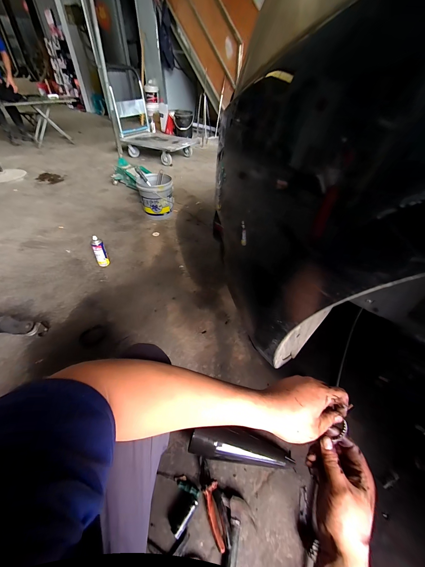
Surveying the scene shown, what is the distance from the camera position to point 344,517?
322 millimetres

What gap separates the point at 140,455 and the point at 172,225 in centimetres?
143.4

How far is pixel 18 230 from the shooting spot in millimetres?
1501

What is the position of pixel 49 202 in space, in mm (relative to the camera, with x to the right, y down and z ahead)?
(-1297, -642, 1779)

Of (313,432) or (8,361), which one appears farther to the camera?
(8,361)

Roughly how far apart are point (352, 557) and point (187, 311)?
859 millimetres

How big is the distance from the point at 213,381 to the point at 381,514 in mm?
844

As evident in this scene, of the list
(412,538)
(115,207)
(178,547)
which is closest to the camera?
(178,547)

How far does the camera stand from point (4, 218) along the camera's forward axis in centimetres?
161.6

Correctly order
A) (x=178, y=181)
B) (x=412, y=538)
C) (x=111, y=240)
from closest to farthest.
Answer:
(x=412, y=538) < (x=111, y=240) < (x=178, y=181)

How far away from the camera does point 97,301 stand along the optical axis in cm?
108.5

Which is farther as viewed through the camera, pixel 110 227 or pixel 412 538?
pixel 110 227

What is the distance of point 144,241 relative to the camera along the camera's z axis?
1.462 m

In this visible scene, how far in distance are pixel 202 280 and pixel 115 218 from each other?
0.913m

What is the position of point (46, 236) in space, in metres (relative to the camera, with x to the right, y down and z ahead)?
(-1.086, -0.305, 1.461)

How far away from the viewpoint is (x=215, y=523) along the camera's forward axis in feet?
1.945

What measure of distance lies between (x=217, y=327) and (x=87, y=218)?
127.1 centimetres

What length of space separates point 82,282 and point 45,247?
1.575 feet

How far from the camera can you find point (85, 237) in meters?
1.440

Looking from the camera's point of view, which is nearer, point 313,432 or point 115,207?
point 313,432

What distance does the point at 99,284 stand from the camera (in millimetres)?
1170

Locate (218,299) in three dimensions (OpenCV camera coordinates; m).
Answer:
(0.028, 0.081, 1.106)

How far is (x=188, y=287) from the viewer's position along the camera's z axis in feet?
3.842
